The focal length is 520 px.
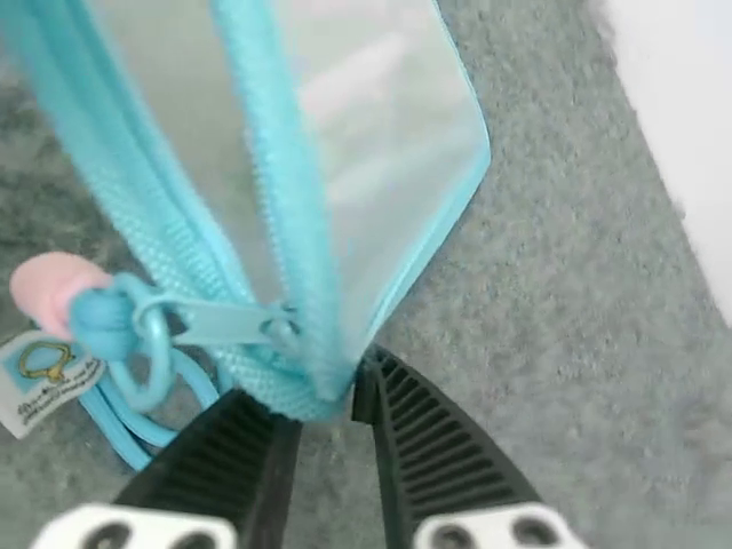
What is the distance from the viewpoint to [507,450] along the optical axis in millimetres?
245

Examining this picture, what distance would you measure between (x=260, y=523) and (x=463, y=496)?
33mm

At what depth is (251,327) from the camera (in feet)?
0.330

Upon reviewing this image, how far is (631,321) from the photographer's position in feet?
1.016

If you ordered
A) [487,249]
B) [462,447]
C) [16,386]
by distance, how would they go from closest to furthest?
[462,447], [16,386], [487,249]

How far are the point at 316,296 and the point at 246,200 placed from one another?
96 mm

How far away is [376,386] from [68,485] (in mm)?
107

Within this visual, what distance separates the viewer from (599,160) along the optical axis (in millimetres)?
322

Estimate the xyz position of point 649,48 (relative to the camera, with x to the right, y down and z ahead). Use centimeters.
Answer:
(17.8, -13.6, 32.2)

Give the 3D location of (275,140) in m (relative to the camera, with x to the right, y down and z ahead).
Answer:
(-0.016, -0.025, 0.098)

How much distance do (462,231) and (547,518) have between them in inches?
7.52

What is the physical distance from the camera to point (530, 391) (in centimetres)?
25.9

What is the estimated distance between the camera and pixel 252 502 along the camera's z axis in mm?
84

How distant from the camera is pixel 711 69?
0.998 feet

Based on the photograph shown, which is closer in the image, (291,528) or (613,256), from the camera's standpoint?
(291,528)

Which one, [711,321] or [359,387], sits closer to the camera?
[359,387]

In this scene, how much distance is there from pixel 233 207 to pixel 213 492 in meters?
0.121

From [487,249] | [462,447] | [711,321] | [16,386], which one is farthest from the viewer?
[711,321]

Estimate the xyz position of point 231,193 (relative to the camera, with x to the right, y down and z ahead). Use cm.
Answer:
(-4.7, -2.7, 18.8)

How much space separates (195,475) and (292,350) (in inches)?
1.16

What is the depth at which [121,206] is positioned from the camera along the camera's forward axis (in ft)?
0.322

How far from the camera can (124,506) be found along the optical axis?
7.7 cm
